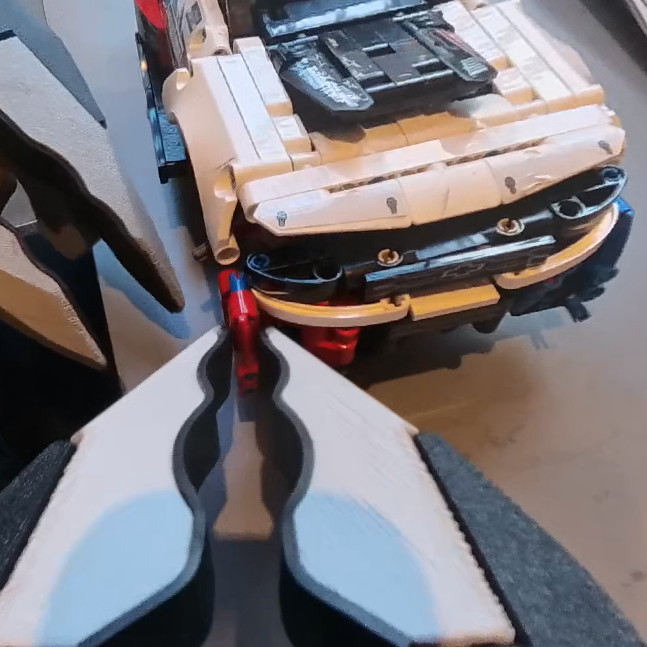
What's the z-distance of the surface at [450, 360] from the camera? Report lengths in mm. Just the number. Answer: 200
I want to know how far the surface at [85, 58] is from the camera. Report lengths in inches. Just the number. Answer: 11.9
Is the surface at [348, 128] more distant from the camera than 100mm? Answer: Yes.
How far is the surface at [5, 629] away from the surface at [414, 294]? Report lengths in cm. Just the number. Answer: 12.3
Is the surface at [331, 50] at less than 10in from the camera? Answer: Yes.
